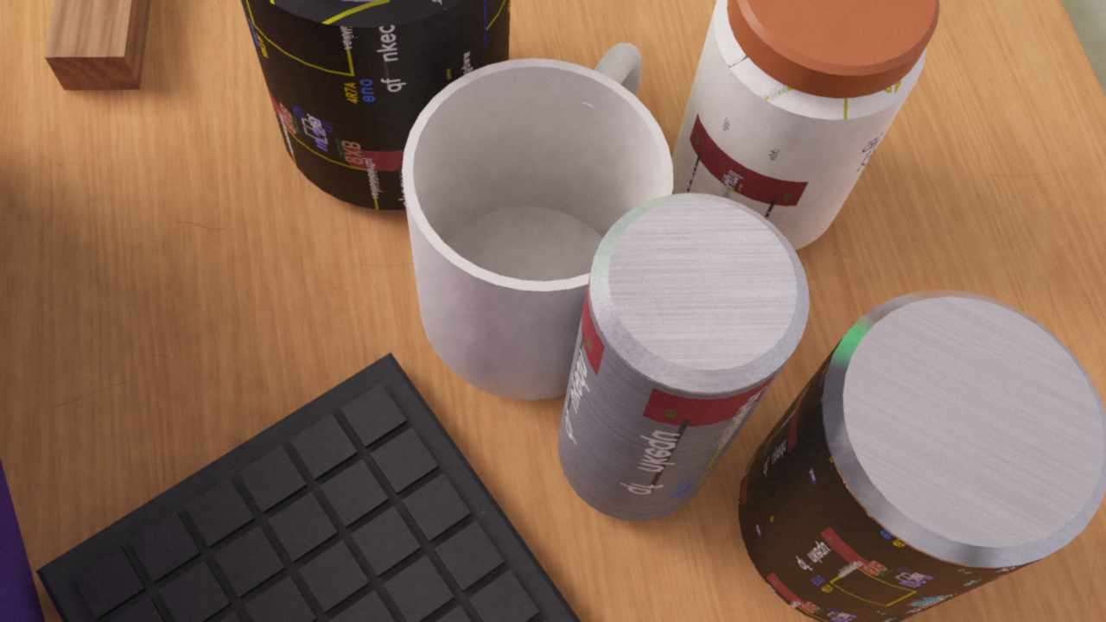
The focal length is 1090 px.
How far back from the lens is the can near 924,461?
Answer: 10.5 inches.
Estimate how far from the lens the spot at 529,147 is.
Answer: 14.8 inches.
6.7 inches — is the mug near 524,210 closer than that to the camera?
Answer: No.
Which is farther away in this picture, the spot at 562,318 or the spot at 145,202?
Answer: The spot at 145,202.
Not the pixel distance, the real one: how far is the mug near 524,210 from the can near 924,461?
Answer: 7.6 inches.
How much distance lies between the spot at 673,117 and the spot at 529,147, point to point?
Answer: 3.4 inches.
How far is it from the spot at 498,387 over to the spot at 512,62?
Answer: 4.4 inches.
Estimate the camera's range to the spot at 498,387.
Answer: 14.8 inches.
